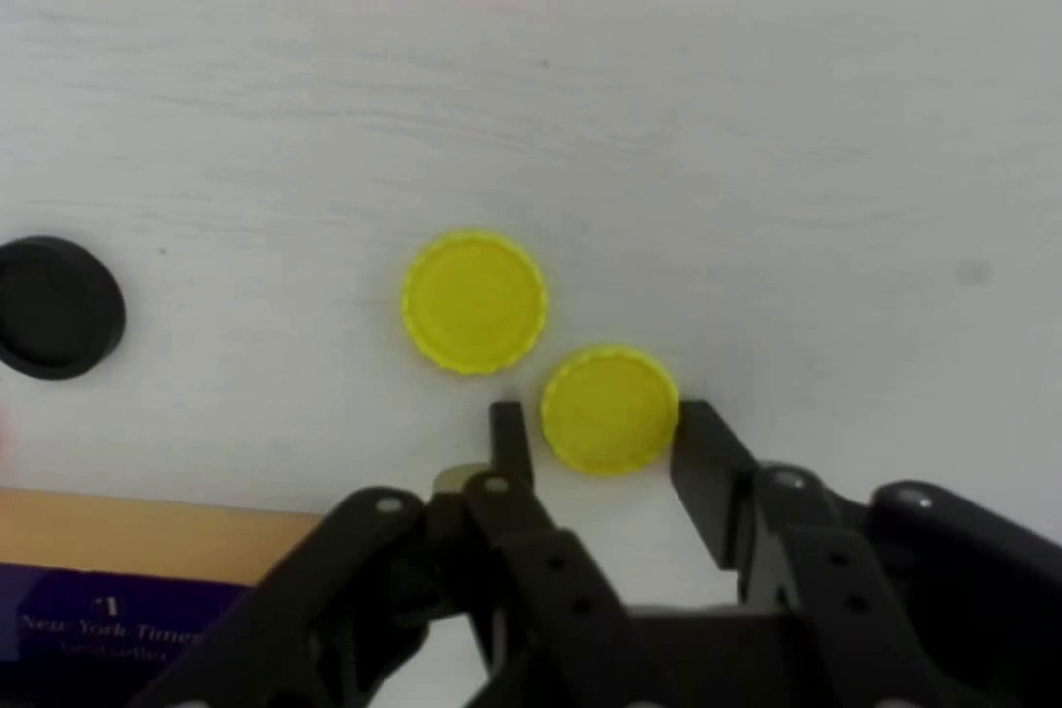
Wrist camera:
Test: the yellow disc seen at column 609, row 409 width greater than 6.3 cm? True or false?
false

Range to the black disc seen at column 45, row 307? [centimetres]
15.9 cm

